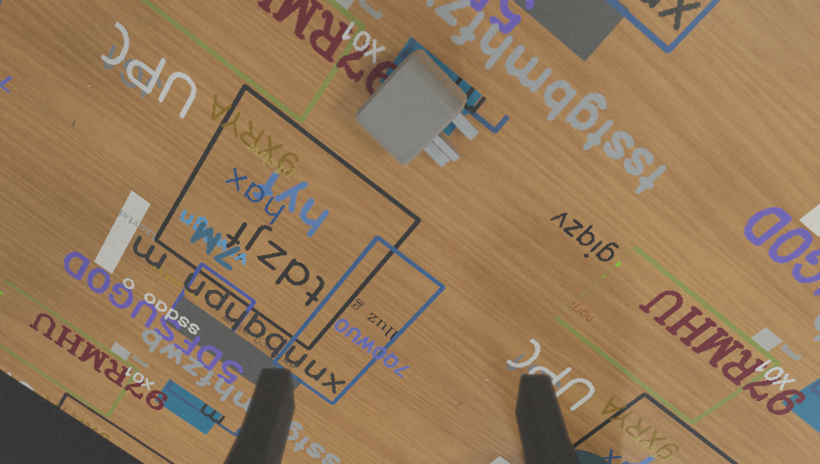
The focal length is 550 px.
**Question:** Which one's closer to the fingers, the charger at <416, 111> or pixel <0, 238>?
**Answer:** charger at <416, 111>

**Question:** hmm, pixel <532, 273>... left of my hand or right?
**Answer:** right

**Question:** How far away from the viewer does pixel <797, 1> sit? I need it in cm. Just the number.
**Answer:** 25.7

